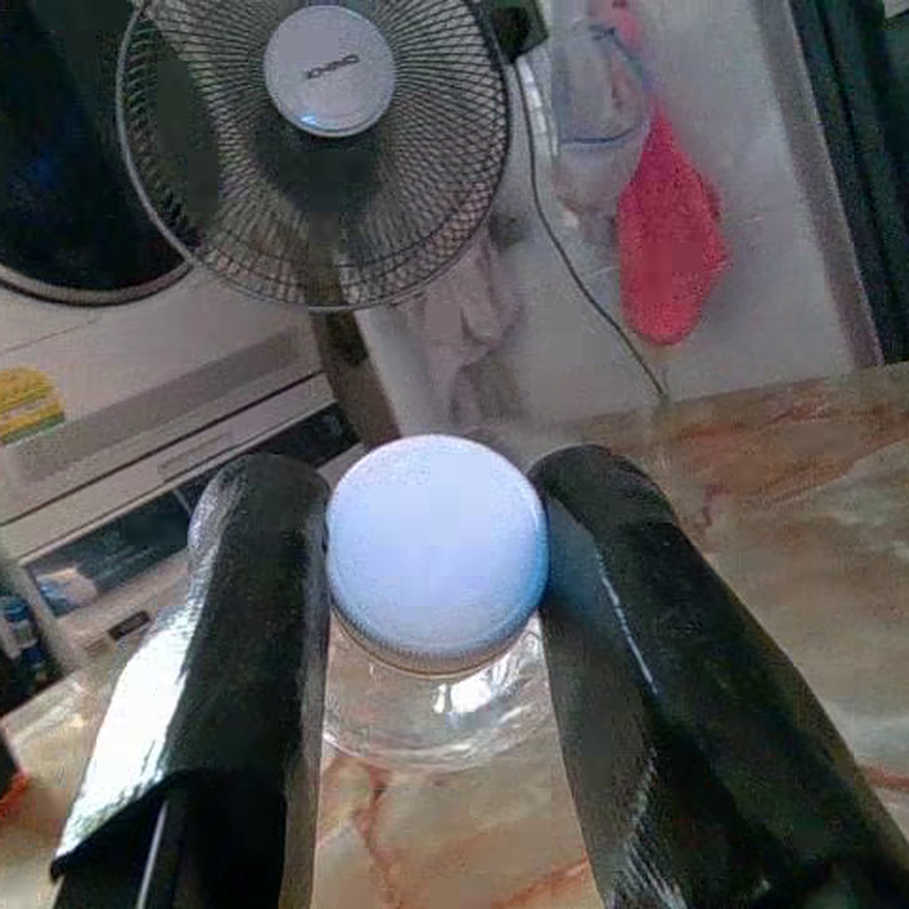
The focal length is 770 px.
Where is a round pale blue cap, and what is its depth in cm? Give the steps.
Pixel: (438, 563)
Endpoints: (437, 436), (437, 673)
Apparent size = 673 - 436 = 237 px
Physical size ≈ 2.8 cm
Distance = focal length · physical size / apparent size = 770 · 2.8 / 237 = 9.1 cm
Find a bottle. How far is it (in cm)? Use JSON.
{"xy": [434, 521], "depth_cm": 8.9}
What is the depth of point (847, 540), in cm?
41.9
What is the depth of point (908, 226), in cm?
80.8
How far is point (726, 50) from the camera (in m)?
0.795
